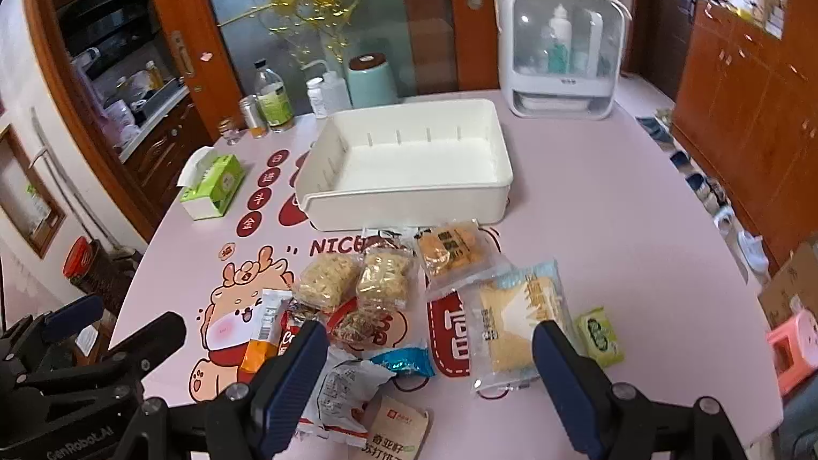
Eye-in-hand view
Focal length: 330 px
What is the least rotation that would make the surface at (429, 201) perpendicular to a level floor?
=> 5 deg
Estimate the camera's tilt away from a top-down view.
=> 42 deg
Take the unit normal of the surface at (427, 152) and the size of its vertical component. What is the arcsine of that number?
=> 88 deg
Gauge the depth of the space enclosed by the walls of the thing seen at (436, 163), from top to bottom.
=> 83 millimetres
